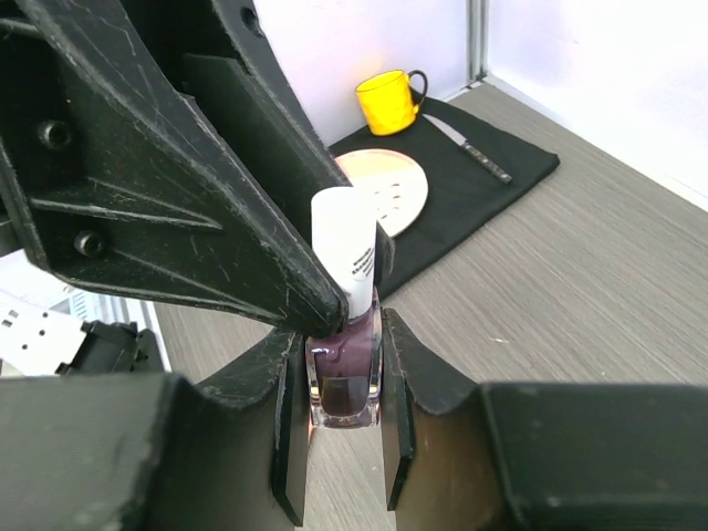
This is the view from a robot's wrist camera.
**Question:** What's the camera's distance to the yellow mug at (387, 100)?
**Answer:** 72.1 cm

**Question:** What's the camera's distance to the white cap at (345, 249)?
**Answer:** 10.0 cm

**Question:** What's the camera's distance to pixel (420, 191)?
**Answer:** 65.4 cm

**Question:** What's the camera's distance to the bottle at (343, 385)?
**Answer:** 11.7 cm

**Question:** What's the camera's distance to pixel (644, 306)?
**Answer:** 49.4 cm

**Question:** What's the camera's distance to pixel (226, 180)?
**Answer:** 9.7 cm

